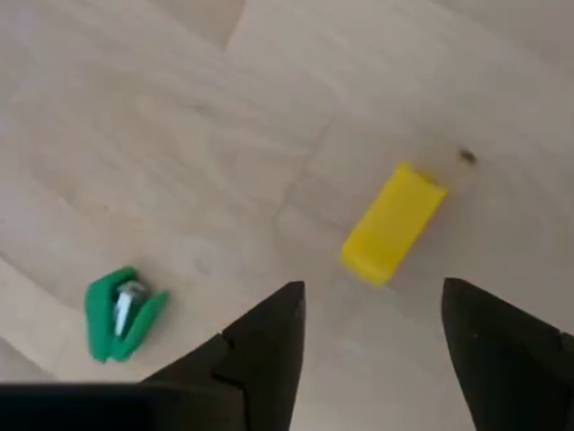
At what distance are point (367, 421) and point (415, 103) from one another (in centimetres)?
12.6

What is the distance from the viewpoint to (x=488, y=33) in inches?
4.82

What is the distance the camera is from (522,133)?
0.12 metres

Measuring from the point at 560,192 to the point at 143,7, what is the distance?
0.528ft

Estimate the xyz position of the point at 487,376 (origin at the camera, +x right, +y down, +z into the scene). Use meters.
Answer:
(0.039, 0.031, 0.076)

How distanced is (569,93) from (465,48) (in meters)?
0.03

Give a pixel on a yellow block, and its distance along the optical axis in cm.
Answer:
(392, 224), 12.8 cm

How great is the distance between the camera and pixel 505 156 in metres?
0.13

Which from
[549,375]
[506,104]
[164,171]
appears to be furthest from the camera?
[164,171]

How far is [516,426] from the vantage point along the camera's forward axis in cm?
6.7

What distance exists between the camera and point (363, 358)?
162 millimetres

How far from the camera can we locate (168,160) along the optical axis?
0.17 m

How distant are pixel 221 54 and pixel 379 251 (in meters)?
0.09

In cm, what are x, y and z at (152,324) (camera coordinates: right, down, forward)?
(-6.0, 4.9, 19.6)

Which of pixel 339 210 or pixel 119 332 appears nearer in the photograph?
pixel 339 210

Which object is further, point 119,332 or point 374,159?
point 119,332

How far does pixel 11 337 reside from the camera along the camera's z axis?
0.23 m

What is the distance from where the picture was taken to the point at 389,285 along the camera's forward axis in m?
0.15
